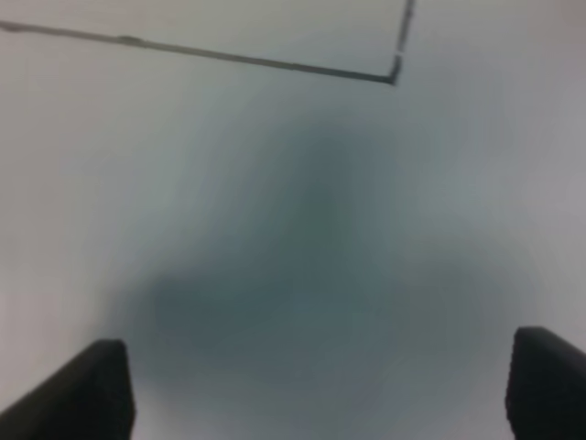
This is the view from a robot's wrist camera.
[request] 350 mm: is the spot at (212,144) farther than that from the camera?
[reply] No.
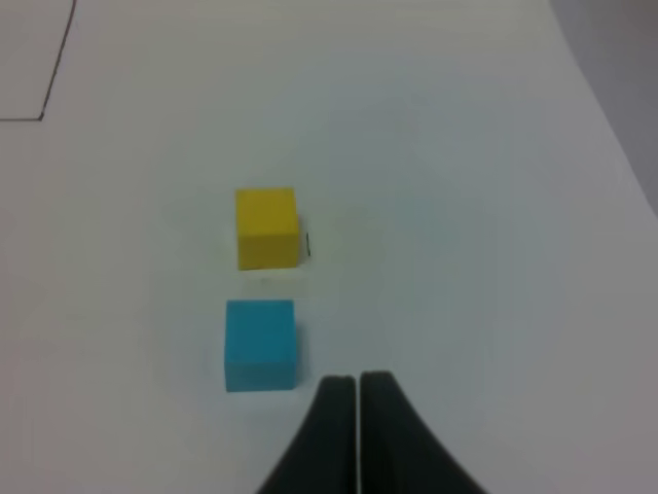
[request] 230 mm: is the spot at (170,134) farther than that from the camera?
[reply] Yes.
